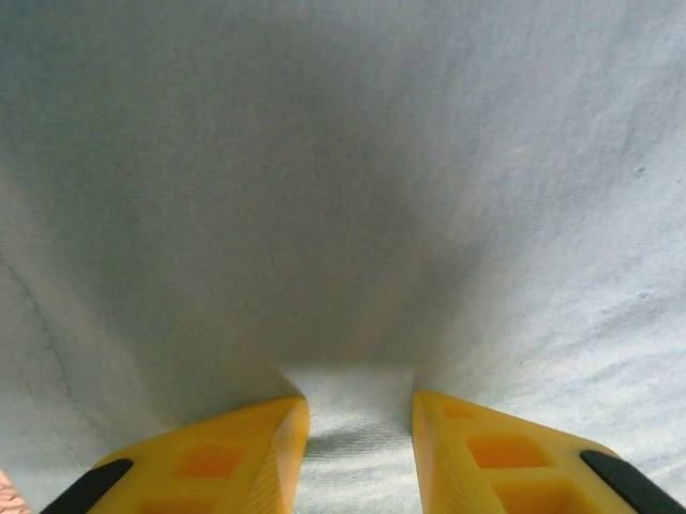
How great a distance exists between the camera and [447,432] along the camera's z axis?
0.071 metres

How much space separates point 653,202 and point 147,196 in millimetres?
90

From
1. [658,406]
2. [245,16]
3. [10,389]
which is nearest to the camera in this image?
[245,16]

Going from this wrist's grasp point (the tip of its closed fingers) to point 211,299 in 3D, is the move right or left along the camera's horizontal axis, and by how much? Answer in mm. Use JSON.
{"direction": "left", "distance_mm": 26}

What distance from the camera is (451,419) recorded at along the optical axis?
0.249 ft

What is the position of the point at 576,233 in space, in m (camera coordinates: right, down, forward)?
(0.044, -0.005, 0.079)

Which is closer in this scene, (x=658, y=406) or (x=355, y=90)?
(x=355, y=90)

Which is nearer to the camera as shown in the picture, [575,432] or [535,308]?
[535,308]

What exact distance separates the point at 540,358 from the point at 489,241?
0.116ft

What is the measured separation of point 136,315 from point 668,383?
0.126 meters

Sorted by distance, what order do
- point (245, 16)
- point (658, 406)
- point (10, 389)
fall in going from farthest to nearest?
point (658, 406) → point (10, 389) → point (245, 16)

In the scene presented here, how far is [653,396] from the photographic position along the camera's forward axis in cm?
10.7

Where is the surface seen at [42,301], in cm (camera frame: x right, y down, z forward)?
(-5.1, 0.7, 7.0)

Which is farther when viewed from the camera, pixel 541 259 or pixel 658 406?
pixel 658 406

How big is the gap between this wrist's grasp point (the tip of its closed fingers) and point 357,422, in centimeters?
0.3

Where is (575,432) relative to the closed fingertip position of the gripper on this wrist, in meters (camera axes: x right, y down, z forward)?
(0.059, 0.012, 0.016)

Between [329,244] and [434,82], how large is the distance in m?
0.031

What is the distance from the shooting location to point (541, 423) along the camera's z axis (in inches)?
4.15

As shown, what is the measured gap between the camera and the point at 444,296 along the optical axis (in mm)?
82

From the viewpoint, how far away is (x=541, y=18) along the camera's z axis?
0.198 ft

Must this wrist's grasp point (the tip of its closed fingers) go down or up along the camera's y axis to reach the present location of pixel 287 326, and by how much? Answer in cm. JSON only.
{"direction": "up", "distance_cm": 2.1}

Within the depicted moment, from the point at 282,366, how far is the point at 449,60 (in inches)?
2.46

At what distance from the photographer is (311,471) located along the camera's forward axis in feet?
0.326

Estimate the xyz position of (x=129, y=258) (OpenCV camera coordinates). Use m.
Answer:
(-0.036, 0.000, 0.068)

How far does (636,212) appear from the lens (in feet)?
0.260

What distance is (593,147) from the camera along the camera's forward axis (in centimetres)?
7.1

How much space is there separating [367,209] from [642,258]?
60mm
